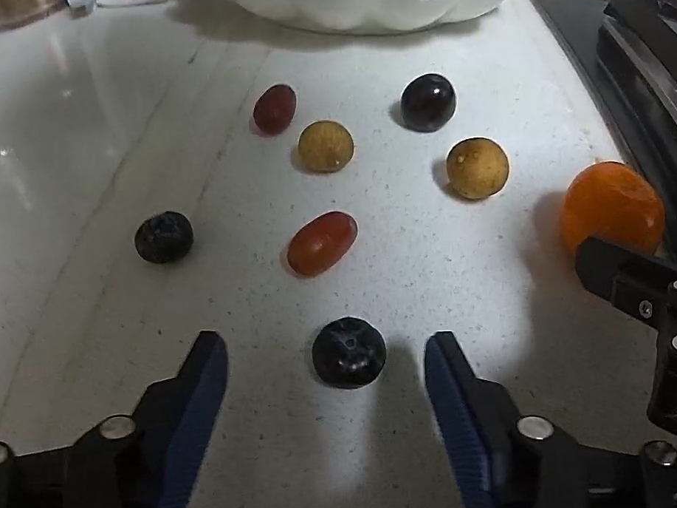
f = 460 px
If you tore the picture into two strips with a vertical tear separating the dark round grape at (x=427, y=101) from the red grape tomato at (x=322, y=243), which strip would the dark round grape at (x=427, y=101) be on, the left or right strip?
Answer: Right
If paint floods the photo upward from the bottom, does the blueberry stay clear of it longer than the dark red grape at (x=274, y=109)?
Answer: No
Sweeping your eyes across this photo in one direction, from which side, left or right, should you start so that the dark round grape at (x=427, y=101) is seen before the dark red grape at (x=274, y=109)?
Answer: Right
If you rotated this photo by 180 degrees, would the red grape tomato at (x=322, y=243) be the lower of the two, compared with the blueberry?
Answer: Yes
